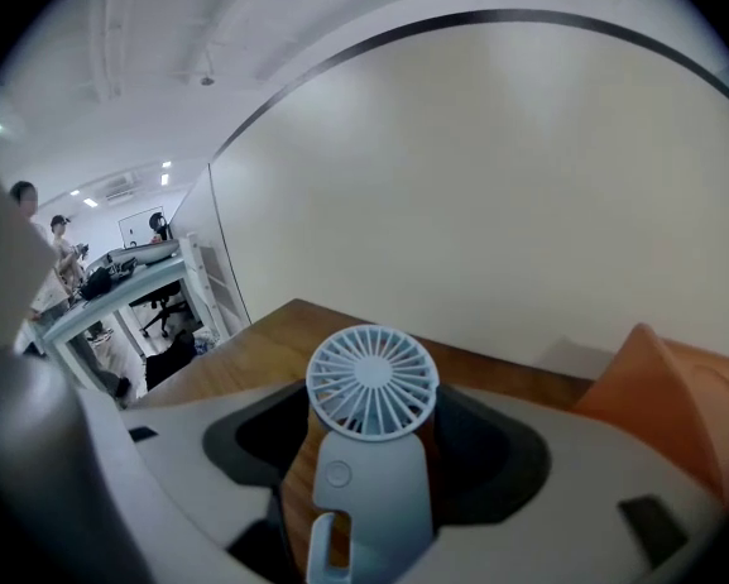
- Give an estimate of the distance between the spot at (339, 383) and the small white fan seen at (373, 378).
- 1.7 centimetres
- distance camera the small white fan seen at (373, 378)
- 9.3 centimetres
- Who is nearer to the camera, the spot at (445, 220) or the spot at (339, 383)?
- the spot at (339, 383)
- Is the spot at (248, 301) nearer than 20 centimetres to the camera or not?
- no
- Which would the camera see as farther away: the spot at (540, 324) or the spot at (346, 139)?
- the spot at (346, 139)
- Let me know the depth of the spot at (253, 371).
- 15.5 centimetres
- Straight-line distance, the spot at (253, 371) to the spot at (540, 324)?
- 23.8 centimetres
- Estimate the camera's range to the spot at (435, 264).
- 13.8 centimetres
